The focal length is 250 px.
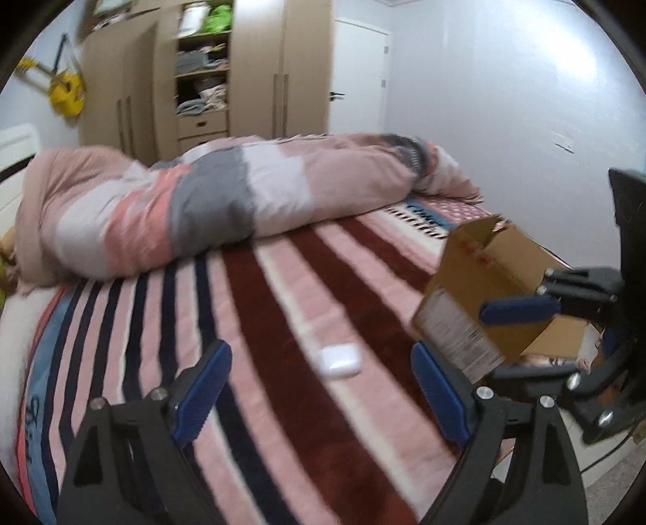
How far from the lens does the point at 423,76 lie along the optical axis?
1.804m

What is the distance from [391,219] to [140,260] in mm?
630

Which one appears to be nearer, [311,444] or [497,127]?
[311,444]

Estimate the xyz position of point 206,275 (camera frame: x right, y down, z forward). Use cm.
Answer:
(-22.9, 0.3, 45.2)

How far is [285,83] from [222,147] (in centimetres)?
124.0

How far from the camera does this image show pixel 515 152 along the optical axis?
4.336 ft

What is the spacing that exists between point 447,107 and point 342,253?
228.0 cm

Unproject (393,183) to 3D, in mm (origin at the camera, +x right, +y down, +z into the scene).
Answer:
(215, -271, 689)

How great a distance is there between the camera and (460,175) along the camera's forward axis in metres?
0.788

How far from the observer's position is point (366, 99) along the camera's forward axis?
93.26 inches

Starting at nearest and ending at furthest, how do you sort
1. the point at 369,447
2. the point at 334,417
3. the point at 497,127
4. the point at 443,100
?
the point at 369,447 < the point at 334,417 < the point at 497,127 < the point at 443,100

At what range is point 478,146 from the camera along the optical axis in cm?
162.7

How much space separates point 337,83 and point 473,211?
2.299 meters

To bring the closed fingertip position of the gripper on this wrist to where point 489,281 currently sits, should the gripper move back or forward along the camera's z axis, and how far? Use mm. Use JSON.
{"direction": "forward", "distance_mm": 76}

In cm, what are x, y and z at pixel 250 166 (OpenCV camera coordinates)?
(-18.3, -27.2, 57.2)

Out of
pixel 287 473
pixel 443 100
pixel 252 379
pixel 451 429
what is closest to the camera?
pixel 451 429

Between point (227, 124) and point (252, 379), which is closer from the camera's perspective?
point (252, 379)

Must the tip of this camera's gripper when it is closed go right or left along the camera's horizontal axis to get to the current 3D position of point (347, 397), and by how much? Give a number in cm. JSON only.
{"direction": "right", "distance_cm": 3.1}

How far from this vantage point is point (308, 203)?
0.552m

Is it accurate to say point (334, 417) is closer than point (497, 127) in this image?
Yes

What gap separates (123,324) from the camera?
1.072ft

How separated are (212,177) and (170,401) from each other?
54.3 cm

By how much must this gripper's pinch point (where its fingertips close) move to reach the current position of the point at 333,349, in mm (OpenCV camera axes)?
(15, 64, 181)

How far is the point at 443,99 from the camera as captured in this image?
1.730m

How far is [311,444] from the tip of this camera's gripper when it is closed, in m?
0.177

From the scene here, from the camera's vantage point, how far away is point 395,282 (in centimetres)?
43.1

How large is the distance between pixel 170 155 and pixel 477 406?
6.358ft
